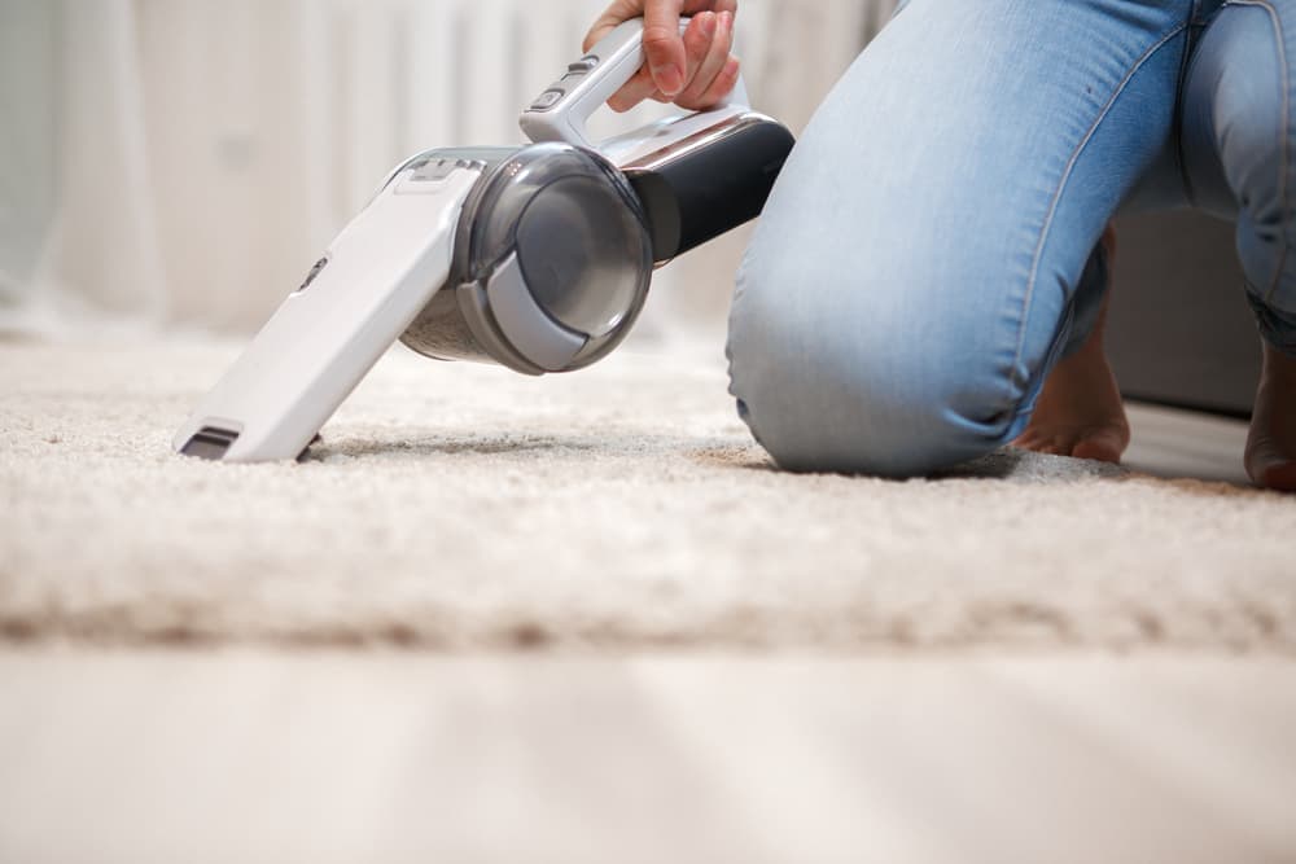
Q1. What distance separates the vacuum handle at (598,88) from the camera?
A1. It's 106.0 centimetres away.

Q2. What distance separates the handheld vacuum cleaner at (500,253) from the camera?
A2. It's 96.9 centimetres away.

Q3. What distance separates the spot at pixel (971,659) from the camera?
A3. It's 70.4 centimetres away.

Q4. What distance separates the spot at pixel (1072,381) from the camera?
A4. It's 120.2 centimetres away.

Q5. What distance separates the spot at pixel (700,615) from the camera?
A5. It's 70.8 centimetres away.

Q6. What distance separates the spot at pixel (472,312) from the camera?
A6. It's 98.0 centimetres away.

